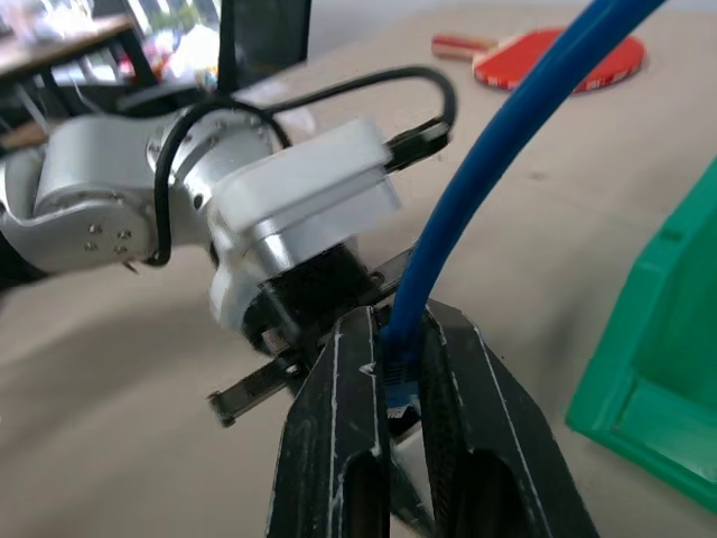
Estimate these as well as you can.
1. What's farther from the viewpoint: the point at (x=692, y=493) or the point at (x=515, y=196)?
the point at (x=515, y=196)
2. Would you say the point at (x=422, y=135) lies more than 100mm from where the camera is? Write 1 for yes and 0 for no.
1
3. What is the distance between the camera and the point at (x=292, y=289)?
144mm
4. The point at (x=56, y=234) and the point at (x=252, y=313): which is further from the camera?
the point at (x=56, y=234)
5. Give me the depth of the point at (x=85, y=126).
204mm
